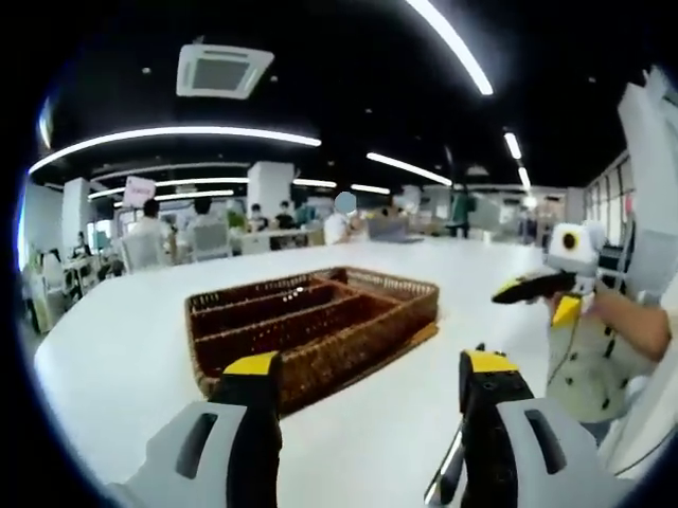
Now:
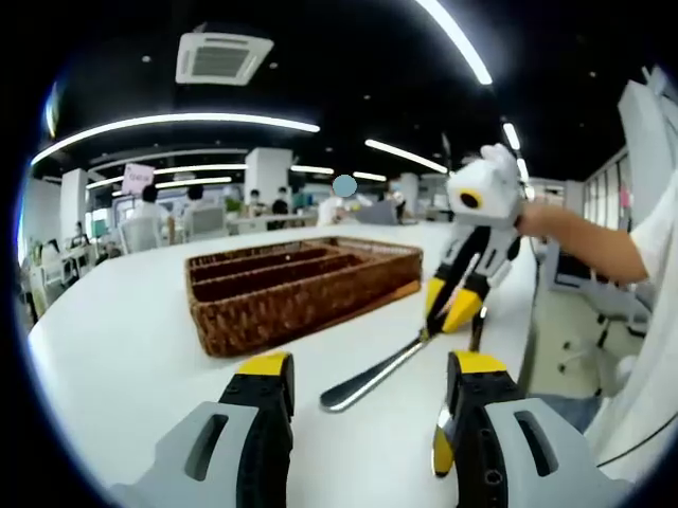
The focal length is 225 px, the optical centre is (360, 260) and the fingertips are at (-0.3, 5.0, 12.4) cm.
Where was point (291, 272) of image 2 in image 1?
[301, 321]
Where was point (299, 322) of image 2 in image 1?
[315, 383]
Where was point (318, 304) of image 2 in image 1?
[335, 365]
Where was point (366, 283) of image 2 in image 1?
[382, 333]
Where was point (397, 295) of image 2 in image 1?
[415, 342]
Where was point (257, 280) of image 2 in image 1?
[264, 332]
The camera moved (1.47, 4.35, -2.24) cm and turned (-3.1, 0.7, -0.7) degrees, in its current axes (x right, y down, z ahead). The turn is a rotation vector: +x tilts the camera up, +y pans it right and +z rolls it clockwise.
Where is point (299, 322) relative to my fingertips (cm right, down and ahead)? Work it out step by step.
In image 1: (315, 383)
Lens distortion: too large to triangulate
Depth by eye ~ 21.1 cm
Right of the camera ~ -6.0 cm
Down from the camera ~ 6.1 cm
From the fingertips = (right, down, depth) - fingertips = (-6.0, 6.1, 21.1) - (-0.3, 5.0, 12.4) = (-5.7, 1.1, 8.7) cm
If I closed now, would that point be between the fingertips? no
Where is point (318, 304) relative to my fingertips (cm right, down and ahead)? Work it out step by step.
In image 1: (335, 365)
Lens distortion: too large to triangulate
Depth by eye ~ 22.7 cm
Right of the camera = (x - centre x) * depth / focal length = (318 - 360) * 22.7 / 225 = -4.2 cm
Down from the camera = (y - centre y) * depth / focal length = (304 - 260) * 22.7 / 225 = 4.4 cm
From the fingertips = (right, down, depth) - fingertips = (-4.2, 4.4, 22.7) - (-0.3, 5.0, 12.4) = (-3.9, -0.6, 10.3) cm
If I closed now, would that point be between the fingertips? no
